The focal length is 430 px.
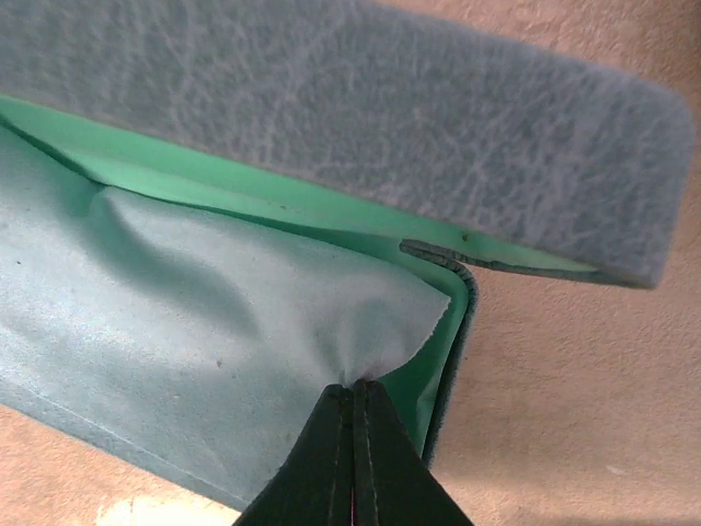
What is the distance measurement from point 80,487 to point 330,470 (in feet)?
0.32

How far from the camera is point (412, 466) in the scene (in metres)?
0.06

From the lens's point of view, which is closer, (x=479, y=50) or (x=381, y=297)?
(x=479, y=50)

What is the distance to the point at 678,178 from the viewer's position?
3.4 centimetres

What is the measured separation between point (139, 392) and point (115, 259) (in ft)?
0.11

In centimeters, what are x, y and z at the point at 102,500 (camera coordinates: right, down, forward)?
(-6.9, 6.7, 11.8)

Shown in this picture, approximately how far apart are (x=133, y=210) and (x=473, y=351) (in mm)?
96

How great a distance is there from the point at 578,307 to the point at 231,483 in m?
0.10

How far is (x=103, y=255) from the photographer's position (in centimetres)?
10.8

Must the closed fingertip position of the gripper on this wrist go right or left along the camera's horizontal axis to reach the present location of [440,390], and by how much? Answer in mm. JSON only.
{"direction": "right", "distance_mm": 20}

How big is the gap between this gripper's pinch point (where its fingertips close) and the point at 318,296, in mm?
27

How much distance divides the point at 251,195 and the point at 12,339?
0.236 feet

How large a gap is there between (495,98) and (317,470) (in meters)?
0.05

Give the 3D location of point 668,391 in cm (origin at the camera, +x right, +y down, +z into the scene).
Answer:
(8.1, 3.3, 10.9)

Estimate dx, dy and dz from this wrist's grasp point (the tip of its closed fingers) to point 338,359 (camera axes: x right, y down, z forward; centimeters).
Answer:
(-0.3, -1.1, 0.2)

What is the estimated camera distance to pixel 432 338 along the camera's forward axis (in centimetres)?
9.7

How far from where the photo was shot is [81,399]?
10.7 cm

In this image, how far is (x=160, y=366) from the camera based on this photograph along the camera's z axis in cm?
10.5

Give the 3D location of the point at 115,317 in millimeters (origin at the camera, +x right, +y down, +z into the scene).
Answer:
(-59, 14, 106)

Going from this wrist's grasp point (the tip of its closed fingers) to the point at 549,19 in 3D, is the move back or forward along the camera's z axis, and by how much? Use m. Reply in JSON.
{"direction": "forward", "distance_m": 0.021}

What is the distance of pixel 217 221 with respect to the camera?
0.352 feet

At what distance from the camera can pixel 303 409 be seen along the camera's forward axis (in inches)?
3.98

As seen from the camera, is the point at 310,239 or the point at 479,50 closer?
the point at 479,50

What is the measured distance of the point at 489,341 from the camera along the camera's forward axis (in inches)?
4.43
